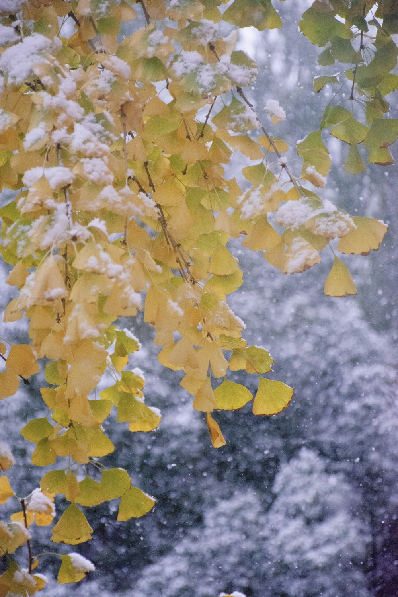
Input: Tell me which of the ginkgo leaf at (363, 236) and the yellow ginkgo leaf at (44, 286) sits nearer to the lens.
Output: The yellow ginkgo leaf.
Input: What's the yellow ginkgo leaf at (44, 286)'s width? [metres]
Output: About 0.071m.
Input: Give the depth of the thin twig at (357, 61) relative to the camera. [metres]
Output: About 1.101m.
